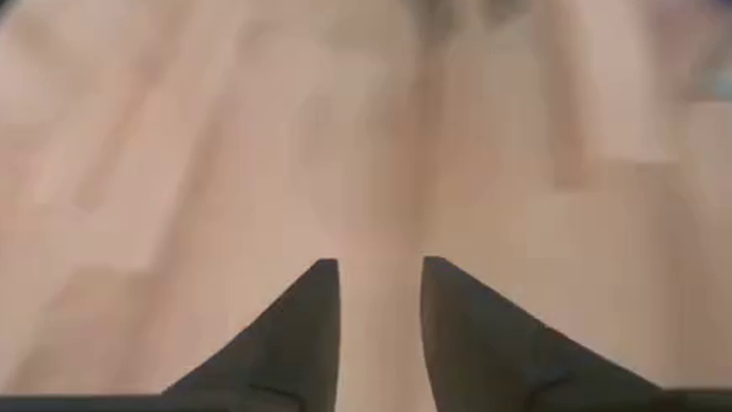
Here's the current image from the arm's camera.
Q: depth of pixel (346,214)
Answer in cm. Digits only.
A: 29.7
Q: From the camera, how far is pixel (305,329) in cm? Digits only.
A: 7.3
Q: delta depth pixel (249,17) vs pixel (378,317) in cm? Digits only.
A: 12.6
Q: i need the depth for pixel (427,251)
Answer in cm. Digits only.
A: 28.4
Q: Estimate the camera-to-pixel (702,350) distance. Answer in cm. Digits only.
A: 25.5
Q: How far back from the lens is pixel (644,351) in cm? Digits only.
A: 25.5
